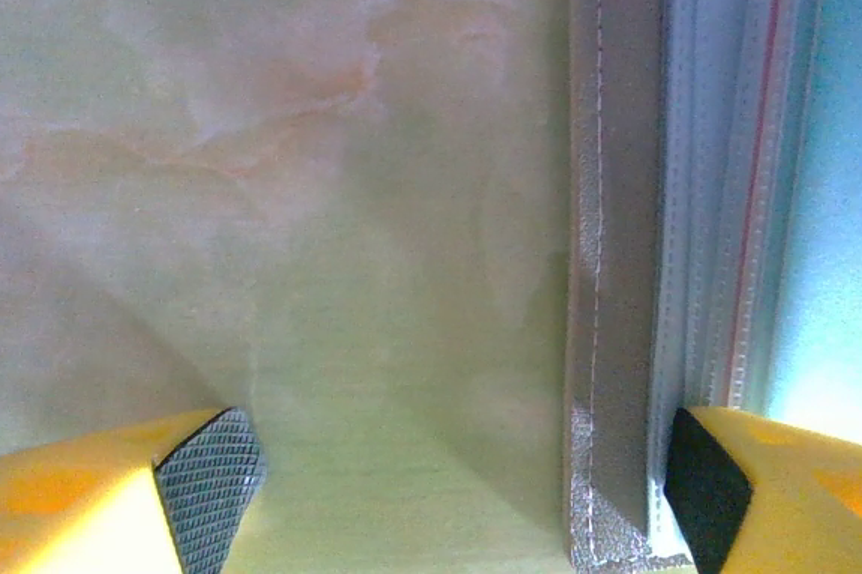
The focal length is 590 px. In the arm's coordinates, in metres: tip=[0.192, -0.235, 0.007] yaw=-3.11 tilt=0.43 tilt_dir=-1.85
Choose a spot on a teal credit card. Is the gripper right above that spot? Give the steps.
Teal credit card: pixel (849, 375)
Spot straight below the gripper: (458, 398)
Gap right in the image ≈ 0.064 m
Gap up in the image ≈ 0.003 m
Image right, in the arm's axes = (cos(yaw), sin(yaw)) = (cos(-3.11), sin(-3.11)) = (-1.000, -0.032)
Image up, in the arm's axes = (-sin(yaw), cos(yaw)) = (0.032, -1.000)
Move = gap right × image right + gap up × image up = 0.064 × (-1.000, -0.032) + 0.003 × (0.032, -1.000) = (-0.064, -0.005) m
New position = tip + move = (0.192, -0.235) + (-0.064, -0.005) = (0.128, -0.240) m
Distance to move = √((-0.064)² + (-0.005)²) = 0.064 m
Lined up (within 0.02 m)? 0.064 ≥ 0.02, so no
